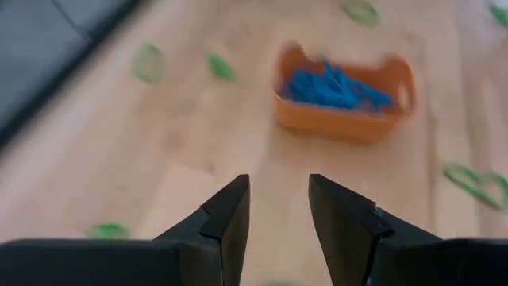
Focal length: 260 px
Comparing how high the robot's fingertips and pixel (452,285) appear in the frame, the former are higher.
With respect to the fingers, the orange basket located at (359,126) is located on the right.
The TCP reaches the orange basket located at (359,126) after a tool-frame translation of 10.2 cm right, 2.1 cm down and 17.4 cm forward.
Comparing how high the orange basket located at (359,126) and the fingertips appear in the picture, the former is higher.
